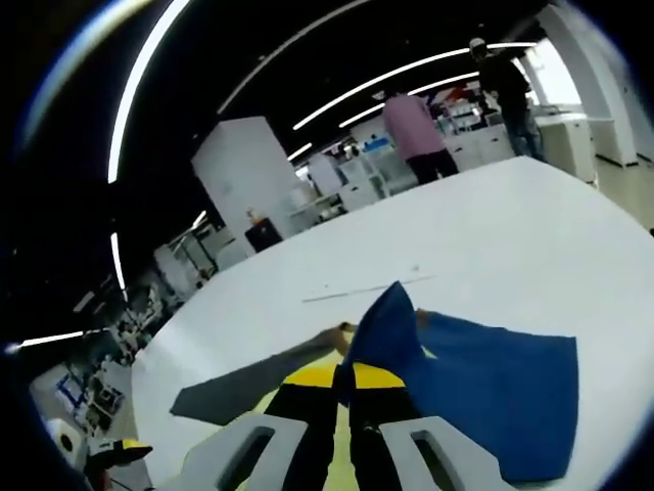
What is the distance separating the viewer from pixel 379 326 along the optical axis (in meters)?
0.13

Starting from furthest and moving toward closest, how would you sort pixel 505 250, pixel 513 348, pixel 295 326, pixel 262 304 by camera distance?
1. pixel 262 304
2. pixel 295 326
3. pixel 505 250
4. pixel 513 348

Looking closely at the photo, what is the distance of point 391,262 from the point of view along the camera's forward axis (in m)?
0.42

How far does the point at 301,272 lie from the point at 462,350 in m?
0.51

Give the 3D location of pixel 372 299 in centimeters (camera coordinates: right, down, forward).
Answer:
(5.4, 5.8, 35.1)

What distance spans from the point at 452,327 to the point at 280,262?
74.3 cm

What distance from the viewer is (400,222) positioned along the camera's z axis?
1.900ft

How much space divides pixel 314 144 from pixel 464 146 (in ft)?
15.96

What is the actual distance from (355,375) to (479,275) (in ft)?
0.83

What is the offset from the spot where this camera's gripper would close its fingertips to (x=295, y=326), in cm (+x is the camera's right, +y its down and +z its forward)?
(-9.4, 6.3, 26.4)

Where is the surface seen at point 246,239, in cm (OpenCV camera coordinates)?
(-136.7, -35.4, 297.5)

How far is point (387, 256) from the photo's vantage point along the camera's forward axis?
0.45m

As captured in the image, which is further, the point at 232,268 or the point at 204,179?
the point at 204,179

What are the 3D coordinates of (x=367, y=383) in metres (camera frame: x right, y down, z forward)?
(0.012, 0.053, 0.086)

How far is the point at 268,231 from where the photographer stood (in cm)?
266.6

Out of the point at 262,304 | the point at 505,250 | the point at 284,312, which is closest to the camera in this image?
the point at 505,250

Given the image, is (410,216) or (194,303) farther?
(194,303)

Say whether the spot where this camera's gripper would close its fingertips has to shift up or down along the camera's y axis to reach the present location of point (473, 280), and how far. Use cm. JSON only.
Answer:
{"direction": "up", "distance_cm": 3.2}

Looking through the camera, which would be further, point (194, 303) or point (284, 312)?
point (194, 303)

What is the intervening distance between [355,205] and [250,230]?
138.3cm

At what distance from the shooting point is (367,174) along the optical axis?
2.17 m

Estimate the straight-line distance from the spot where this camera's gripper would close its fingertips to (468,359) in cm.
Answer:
12.8

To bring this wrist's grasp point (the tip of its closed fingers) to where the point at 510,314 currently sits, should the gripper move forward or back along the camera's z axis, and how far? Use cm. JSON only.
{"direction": "forward", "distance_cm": 5.4}

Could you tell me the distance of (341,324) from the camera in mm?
329

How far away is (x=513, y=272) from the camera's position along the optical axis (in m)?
0.22

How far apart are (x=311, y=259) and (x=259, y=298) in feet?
0.68

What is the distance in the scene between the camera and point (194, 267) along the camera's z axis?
187.64 inches
